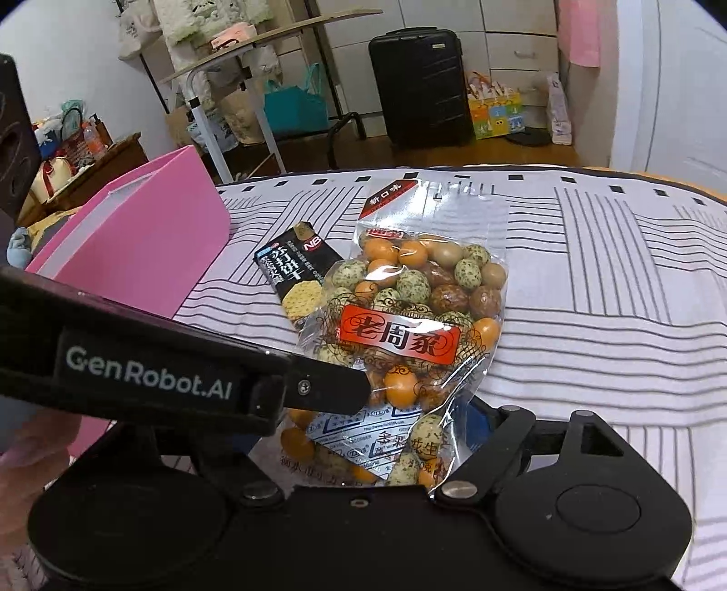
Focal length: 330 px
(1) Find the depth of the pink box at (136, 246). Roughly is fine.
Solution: 9 in.
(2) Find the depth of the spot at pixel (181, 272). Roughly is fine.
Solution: 11 in.
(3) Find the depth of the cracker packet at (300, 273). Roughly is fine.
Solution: 10 in.
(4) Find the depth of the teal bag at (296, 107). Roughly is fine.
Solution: 46 in.
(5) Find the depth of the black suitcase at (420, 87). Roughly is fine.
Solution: 44 in.
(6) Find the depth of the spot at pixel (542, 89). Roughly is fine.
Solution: 45 in.
